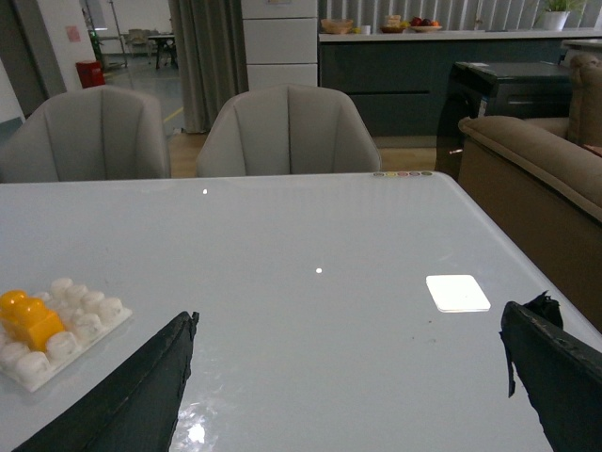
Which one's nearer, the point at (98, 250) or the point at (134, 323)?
It looks like the point at (134, 323) is nearer.

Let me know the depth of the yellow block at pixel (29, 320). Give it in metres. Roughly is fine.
Estimated at 0.40 m.

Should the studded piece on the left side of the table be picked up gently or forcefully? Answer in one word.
Gently

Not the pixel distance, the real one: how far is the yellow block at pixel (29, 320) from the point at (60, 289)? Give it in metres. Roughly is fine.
I get 0.10 m.

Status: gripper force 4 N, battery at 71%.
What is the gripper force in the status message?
4 N

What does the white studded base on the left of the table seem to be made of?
It seems to be made of plastic.

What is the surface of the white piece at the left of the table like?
It is covered in rows of raised round studs.

